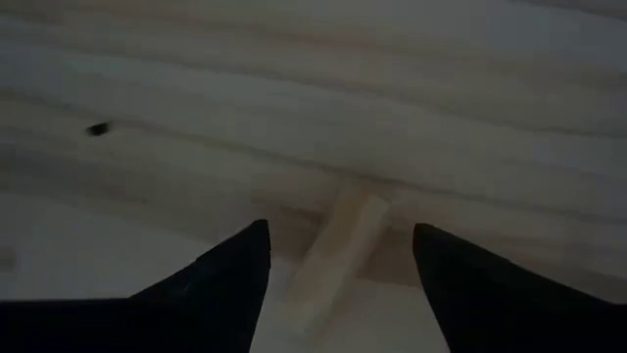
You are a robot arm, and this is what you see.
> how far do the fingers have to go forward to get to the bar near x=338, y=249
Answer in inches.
1.7in.
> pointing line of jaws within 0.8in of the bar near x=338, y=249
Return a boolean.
False
